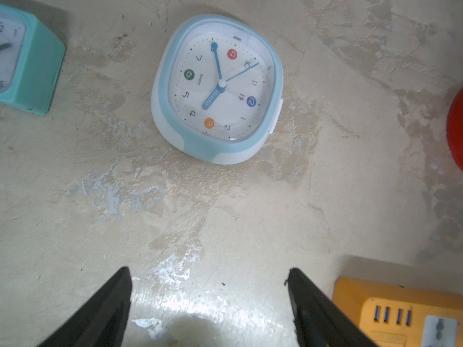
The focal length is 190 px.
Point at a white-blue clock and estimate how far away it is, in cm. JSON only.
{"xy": [218, 83], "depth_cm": 14.6}
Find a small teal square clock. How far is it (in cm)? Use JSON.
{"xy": [4, 53], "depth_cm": 13.0}
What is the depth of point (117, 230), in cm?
16.4
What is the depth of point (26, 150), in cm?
15.7
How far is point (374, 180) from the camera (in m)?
0.197
